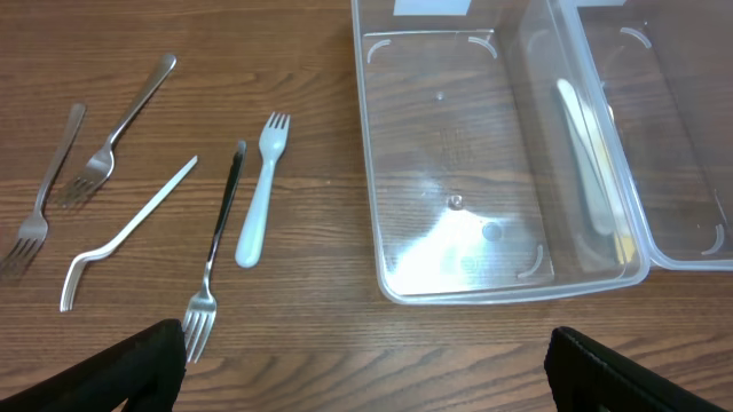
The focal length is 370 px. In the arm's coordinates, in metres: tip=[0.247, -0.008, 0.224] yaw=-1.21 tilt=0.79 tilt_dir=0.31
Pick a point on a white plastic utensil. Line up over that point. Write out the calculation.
White plastic utensil: at (273, 137)
Going straight down, the gripper lands at: (350, 336)
Offset right in the image ≈ -0.080 m
Offset up in the image ≈ 0.182 m
Image right, in the arm's axes = (cos(yaw), sin(yaw)) = (cos(-1.21), sin(-1.21)) = (0.353, -0.936)
Image up, in the arm's axes = (-sin(yaw), cos(yaw)) = (0.936, 0.353)
Move = offset right * image right + offset up * image up = -0.080 * (0.353, -0.936) + 0.182 * (0.936, 0.353) = (0.142, 0.139) m
Target = tip + move = (0.247, -0.008) + (0.142, 0.139) = (0.389, 0.131) m
Length of the move = sqrt(0.142^2 + 0.139^2) = 0.199 m
Lined up to begin with (within 0.02 m)? 0.199 >= 0.02, so no
